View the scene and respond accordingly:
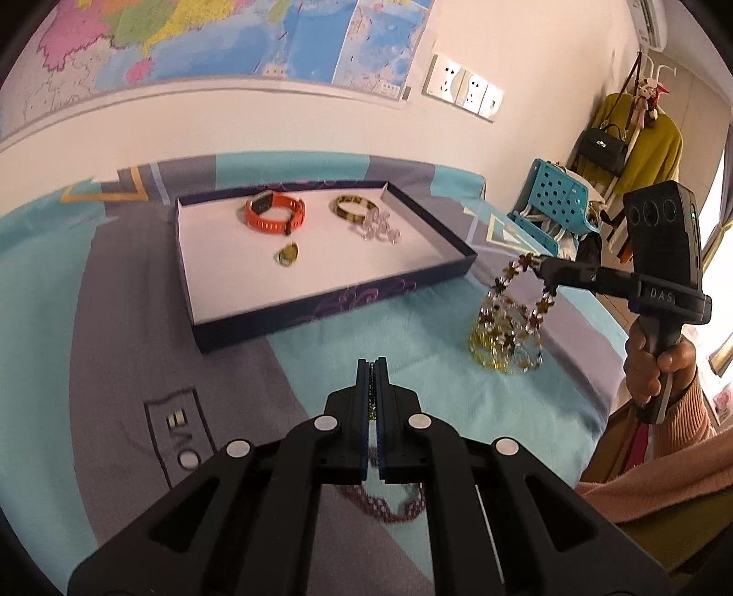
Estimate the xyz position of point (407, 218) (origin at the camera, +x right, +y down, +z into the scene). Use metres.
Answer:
(0.054, -0.108, 0.384)

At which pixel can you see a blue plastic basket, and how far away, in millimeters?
[557,202], 740 millimeters

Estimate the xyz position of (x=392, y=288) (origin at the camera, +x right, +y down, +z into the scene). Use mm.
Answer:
(21, -6, 246)

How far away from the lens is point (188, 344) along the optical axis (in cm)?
16.6

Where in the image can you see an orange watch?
(275,213)

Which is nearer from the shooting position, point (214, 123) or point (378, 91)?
point (214, 123)

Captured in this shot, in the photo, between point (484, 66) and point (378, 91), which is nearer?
point (378, 91)

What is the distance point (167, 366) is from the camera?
0.488ft

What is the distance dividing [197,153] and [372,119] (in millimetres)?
283

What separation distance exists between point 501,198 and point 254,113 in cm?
76.9

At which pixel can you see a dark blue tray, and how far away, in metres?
(321,307), 0.208 metres

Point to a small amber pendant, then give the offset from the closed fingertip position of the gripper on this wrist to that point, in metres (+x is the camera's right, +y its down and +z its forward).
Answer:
(287, 255), offset (-0.075, -0.072, 0.119)

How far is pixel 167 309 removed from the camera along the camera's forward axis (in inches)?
7.04

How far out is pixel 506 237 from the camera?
18.24 inches

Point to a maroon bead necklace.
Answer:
(390, 504)

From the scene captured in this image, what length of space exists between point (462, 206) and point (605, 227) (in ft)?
4.291

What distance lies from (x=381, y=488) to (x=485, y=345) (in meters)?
0.164

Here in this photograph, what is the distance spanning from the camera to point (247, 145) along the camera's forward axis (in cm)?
33.0

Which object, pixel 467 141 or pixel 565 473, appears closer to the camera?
pixel 565 473

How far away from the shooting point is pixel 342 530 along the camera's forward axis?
11.3 centimetres

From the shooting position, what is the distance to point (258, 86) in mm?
278

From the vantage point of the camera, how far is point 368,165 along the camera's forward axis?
0.449 meters

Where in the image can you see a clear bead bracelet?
(380, 227)
